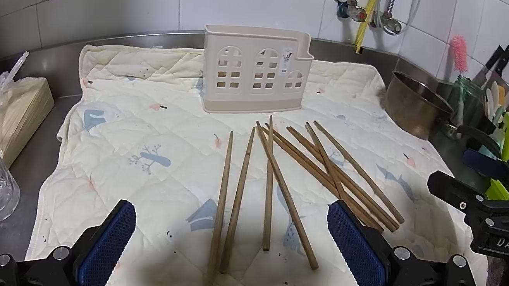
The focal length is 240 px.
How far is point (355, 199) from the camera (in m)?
0.282
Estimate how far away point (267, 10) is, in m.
0.468
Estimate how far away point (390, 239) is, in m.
0.226
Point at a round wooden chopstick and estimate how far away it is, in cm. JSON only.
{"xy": [230, 235], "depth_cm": 23.3}
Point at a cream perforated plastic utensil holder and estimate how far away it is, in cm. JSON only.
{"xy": [256, 69], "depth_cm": 38.2}
